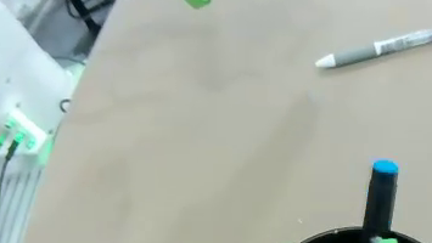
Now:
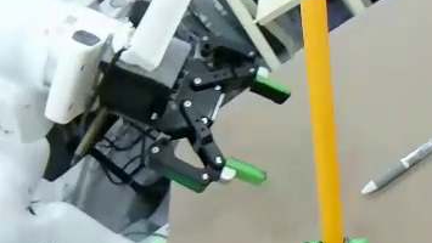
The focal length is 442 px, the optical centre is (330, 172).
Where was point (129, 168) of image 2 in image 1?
[90, 3]
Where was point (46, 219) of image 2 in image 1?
out of view
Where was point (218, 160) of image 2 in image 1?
out of view
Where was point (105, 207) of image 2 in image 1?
[54, 35]
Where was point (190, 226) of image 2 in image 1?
[114, 54]
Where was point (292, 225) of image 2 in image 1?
[223, 78]
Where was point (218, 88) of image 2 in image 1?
out of view
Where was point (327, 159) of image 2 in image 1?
moved
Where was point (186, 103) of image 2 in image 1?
out of view
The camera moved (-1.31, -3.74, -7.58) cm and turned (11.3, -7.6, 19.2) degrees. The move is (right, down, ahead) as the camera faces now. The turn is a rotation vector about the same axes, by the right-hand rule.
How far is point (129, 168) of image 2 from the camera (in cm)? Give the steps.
In image 1: (90, 3)
Lens distortion: too large to triangulate
Depth by eye: about 260.9 cm
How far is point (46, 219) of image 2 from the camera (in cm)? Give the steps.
In image 1: out of view, so can't triangulate
Depth by eye: about 60.4 cm
